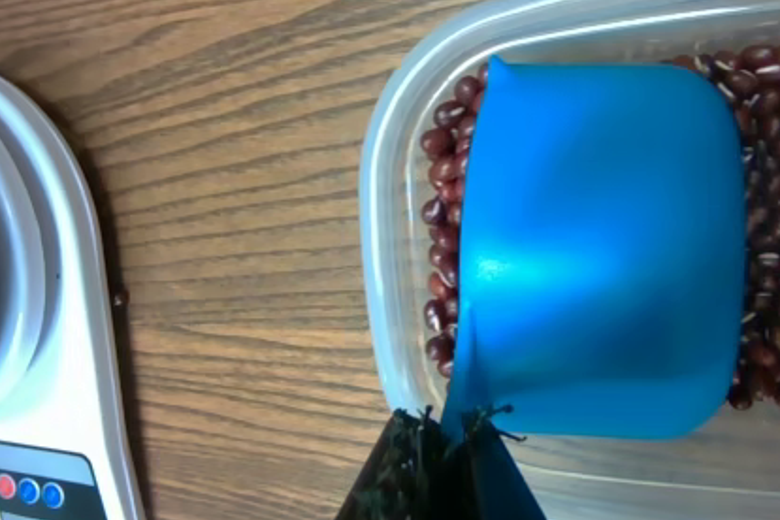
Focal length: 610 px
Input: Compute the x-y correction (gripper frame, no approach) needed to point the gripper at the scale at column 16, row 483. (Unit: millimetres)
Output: Needs 195 mm left and 143 mm down to point at the scale at column 16, row 483.
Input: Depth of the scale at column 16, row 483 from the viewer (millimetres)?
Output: The camera is 267 mm from the scale at column 16, row 483.
